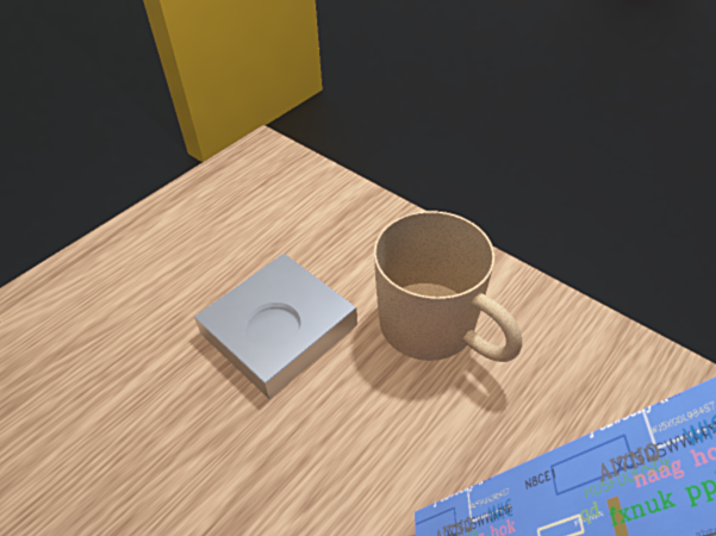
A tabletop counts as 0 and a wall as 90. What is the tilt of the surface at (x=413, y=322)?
87°

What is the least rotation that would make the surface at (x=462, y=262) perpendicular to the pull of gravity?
87°

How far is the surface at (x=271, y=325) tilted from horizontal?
0°

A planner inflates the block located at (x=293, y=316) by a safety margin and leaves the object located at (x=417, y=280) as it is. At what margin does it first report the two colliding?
0.015 m

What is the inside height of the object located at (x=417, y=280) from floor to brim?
0.071 m

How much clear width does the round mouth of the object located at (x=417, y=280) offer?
0.075 m

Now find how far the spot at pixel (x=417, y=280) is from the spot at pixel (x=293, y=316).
0.100 m

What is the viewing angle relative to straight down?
42°

